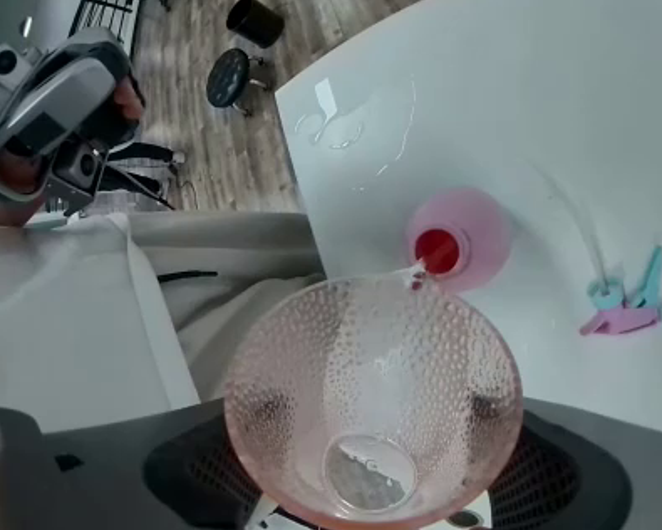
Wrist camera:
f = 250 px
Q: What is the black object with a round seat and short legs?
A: It is a stool.
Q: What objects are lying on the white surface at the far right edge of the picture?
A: Pink and teal spray nozzles
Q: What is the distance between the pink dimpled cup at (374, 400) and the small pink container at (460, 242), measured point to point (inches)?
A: 2.9 in
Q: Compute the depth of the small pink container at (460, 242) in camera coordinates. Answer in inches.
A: 3.9 in
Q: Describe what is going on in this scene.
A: A translucent pink cup is tilted over a white table, with its rim at the mouth of a pink bottle. Colorful spray nozzles lie on the table, and a person in light-colored clothing is beside it with a handheld device. A wood-look floor with a black stool is visible in the background.
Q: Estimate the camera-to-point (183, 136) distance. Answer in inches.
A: 76.7 in
